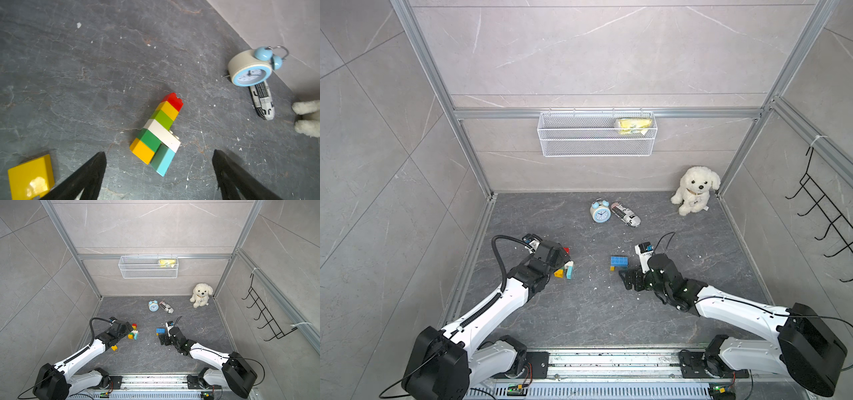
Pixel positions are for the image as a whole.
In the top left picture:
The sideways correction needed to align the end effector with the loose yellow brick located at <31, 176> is 6 inches to the left.
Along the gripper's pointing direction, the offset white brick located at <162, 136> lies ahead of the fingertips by 3 inches.
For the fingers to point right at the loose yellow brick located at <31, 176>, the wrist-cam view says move down.
